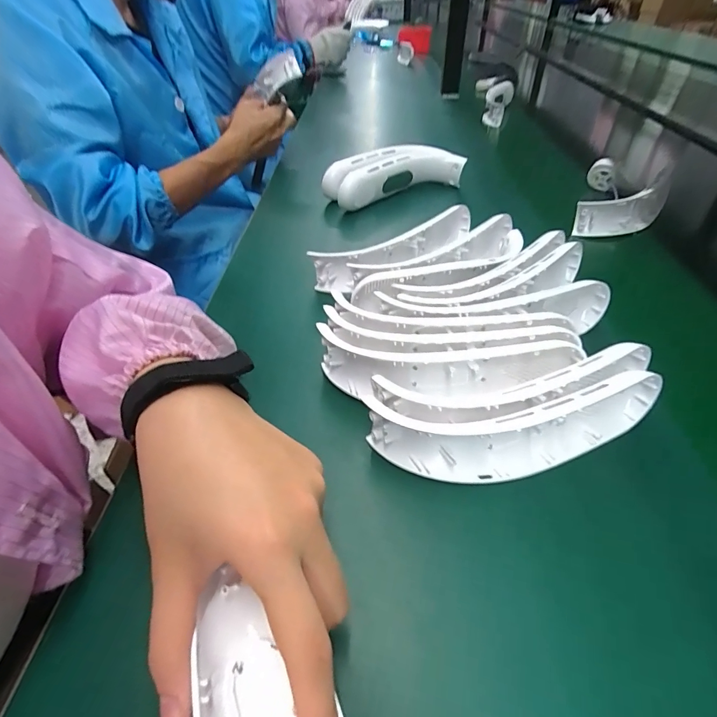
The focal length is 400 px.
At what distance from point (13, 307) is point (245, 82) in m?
1.246

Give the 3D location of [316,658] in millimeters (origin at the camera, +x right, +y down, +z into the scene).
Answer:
(-15, 110, 146)

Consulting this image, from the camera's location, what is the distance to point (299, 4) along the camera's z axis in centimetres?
186.1

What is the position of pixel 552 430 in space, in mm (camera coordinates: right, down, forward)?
(135, 50, 277)

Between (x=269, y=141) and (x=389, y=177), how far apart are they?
252 millimetres

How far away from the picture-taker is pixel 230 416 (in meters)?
0.197

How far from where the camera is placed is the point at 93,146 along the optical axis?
558 millimetres

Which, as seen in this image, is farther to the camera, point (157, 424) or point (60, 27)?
point (60, 27)

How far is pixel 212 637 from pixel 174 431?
0.091 m

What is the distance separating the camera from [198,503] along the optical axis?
16.7 centimetres

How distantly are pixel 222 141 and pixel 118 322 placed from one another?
20.06 inches

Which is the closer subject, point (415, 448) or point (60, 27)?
point (415, 448)

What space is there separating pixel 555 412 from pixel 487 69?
166.9 cm

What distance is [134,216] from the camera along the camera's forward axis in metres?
0.589

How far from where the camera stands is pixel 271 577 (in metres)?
0.153

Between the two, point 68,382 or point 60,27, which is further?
point 60,27

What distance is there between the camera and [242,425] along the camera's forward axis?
0.196m

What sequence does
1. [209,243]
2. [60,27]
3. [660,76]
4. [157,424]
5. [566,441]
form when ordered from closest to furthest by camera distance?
[157,424] < [566,441] < [60,27] < [209,243] < [660,76]

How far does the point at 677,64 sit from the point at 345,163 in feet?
7.367

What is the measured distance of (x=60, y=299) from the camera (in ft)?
0.842

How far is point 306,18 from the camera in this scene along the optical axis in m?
1.878

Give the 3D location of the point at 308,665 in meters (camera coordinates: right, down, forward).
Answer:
(-0.018, 0.112, 0.145)

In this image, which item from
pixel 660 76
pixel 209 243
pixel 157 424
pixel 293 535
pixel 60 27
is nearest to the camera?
pixel 293 535
